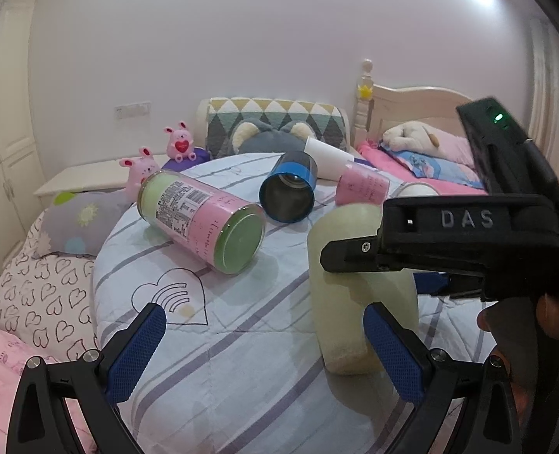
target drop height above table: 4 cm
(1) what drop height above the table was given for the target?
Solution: 4 cm
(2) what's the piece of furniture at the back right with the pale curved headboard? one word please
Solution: bed
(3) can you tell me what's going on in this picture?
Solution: a black gripper is reaching over a round, pale table with cups and containers on it, in a bedroom with a bed and soft toys in the background.
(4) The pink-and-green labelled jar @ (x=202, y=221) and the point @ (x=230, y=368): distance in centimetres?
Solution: around 11.1 cm
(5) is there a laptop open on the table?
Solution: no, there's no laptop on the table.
